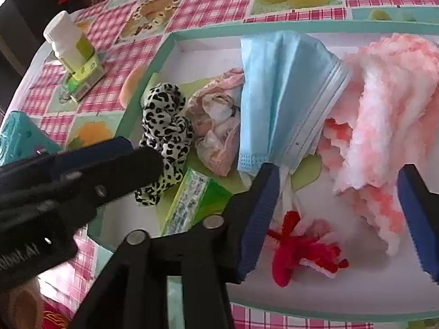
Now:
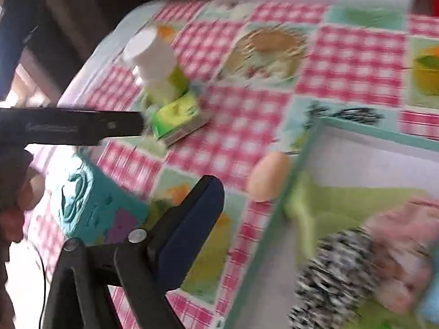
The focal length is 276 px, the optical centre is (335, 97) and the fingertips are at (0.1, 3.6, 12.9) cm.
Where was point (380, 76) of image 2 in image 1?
[231, 3]
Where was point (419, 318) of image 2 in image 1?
[239, 172]
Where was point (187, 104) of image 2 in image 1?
[90, 63]
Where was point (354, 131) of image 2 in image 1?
[197, 37]
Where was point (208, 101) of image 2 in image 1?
[108, 60]
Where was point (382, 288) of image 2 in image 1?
[201, 146]
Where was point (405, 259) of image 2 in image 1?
[214, 109]
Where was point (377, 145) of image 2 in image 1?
[217, 45]
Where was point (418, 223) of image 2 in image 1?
[228, 79]
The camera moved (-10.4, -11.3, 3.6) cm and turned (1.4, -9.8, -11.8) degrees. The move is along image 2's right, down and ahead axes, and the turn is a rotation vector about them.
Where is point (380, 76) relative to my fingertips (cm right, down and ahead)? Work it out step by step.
Same point in image 1: (231, 3)
Lens distortion: too large to triangulate
Depth ≈ 31.6 cm
Right of the camera = (x − centre x) × depth ÷ focal length = (380 − 335) × 31.6 ÷ 276 = 5.2 cm
Down from the camera = (y − centre y) × depth ÷ focal length = (76 − 97) × 31.6 ÷ 276 = -2.4 cm
From the fingertips = (right, down, depth) − fingertips = (5.2, -2.4, 31.6) − (0.1, 3.6, 12.9) = (5.1, -6.0, 18.7) cm
Between the fingers? no
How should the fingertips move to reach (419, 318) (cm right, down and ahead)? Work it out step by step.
Same point in image 1: (239, 172)
Lens distortion: too large to triangulate
Depth ≈ 15.3 cm
Right of the camera ≈ 6.4 cm
Down from the camera ≈ 17.0 cm
From the fingertips = (right, down, depth) − fingertips = (6.4, 17.0, 15.3) − (0.1, 3.6, 12.9) = (6.3, 13.4, 2.4) cm
Between the fingers? no
